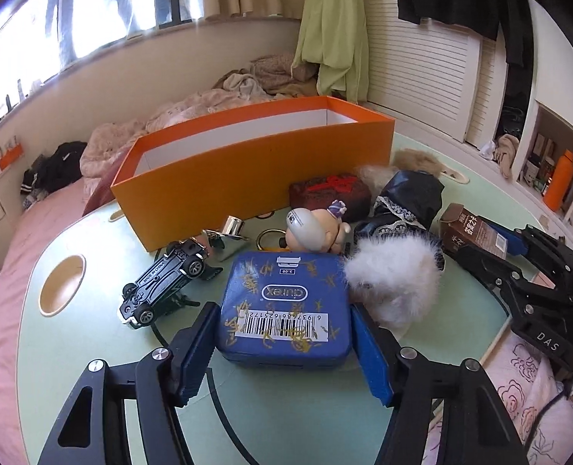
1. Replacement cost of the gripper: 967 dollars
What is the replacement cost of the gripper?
967 dollars
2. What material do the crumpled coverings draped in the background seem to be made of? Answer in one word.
Fabric
3. depth from camera for the white fluffy ball at (394, 281)
93 millimeters
4. How far is the open orange box at (252, 181) from where the picture was taken?
166 millimeters
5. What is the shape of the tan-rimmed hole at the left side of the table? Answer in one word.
Round
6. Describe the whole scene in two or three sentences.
A black gripper reaches over a pale green table towards a dark blue, boxy object with a white label. Around it are a small toy vehicle, a fluffy white item and other small objects, with a long orange container behind them. Bright windows, draped fabric and a white slatted panel are in the background.
7. Which is the more faraway one, the spot at (313, 228) or the surface at (201, 346)?
the spot at (313, 228)
